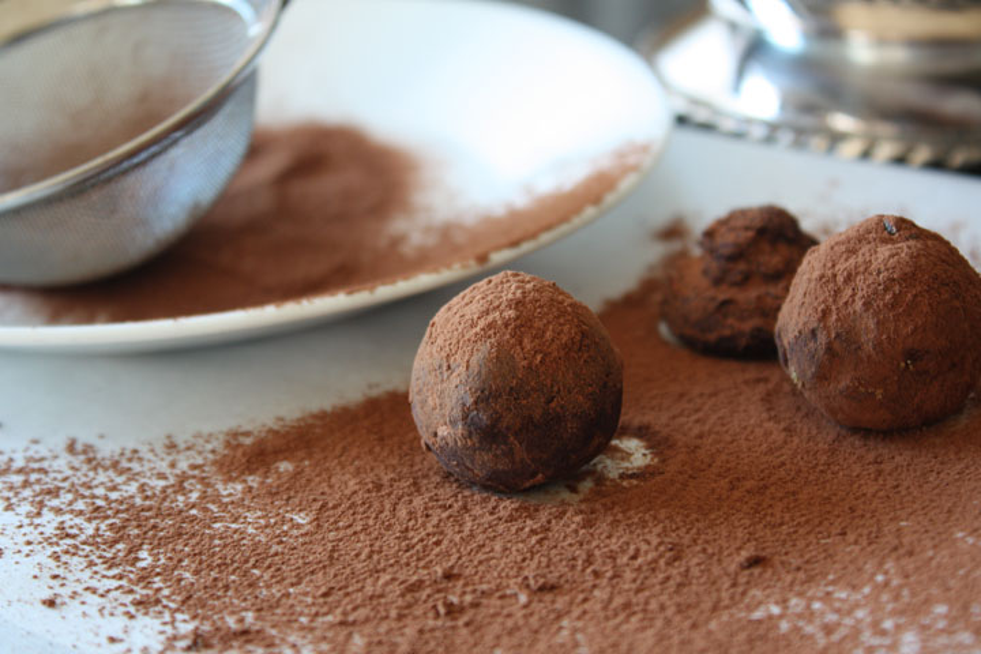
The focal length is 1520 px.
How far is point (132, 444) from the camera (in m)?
0.233
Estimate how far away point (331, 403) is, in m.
0.242
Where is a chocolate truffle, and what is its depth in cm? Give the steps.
Pixel: (517, 383)
Edge pixels: (478, 484), (549, 282)
Apparent size = √((549 - 478)² + (484 - 282)²) = 214 px
True size ≈ 2.9 cm
Distance = focal length × true size / apparent size = 1520 × 2.9 / 214 = 20.6 cm
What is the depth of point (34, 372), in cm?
25.8
